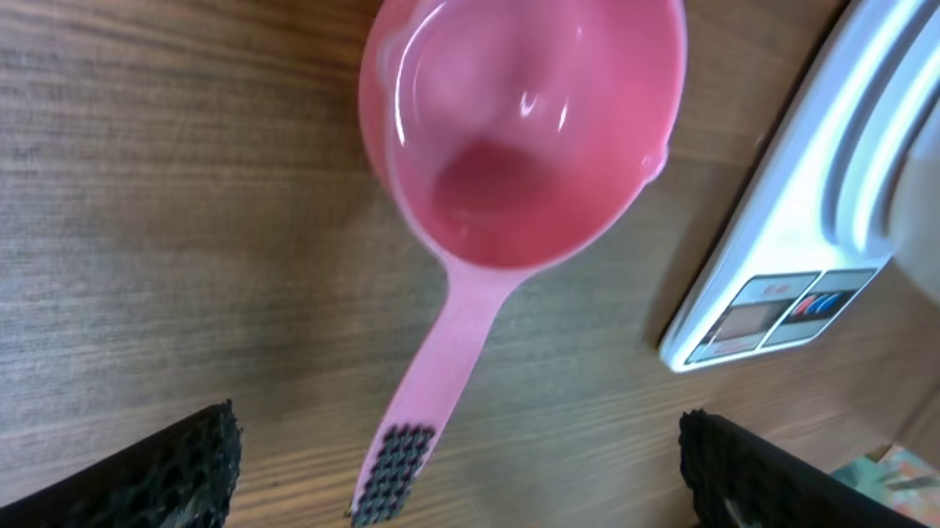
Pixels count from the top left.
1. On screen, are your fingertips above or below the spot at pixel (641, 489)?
above
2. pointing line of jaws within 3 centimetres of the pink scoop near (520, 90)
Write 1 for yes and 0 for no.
0
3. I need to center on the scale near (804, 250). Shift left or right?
right
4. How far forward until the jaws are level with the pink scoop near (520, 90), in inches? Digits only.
2.4
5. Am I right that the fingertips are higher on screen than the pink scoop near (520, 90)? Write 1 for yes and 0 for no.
0
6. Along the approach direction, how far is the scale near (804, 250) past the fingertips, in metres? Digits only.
0.121
